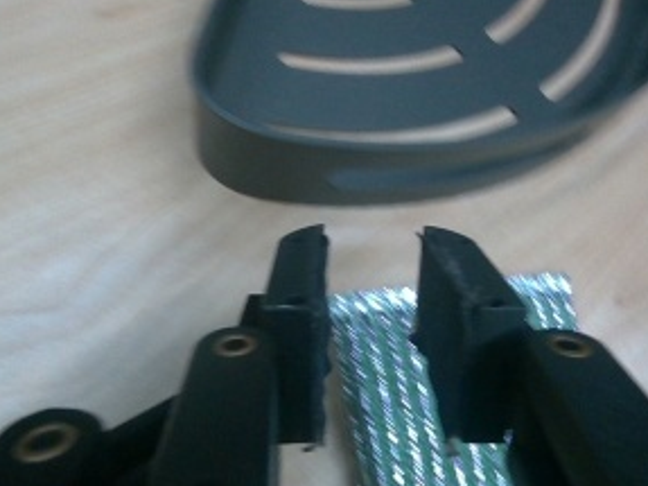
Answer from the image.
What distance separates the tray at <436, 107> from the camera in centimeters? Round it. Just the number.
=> 22
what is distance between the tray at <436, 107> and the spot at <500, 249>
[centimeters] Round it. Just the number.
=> 7
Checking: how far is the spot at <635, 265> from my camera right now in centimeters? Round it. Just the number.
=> 20
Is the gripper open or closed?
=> The gripper is open.
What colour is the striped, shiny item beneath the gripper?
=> It is green and silver.
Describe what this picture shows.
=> A black two-fingered gripper is over a shiny striped item on a pale wood-look surface, with a dark, rounded, slotted tray-like object beyond it.
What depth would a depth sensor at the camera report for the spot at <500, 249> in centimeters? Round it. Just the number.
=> 19
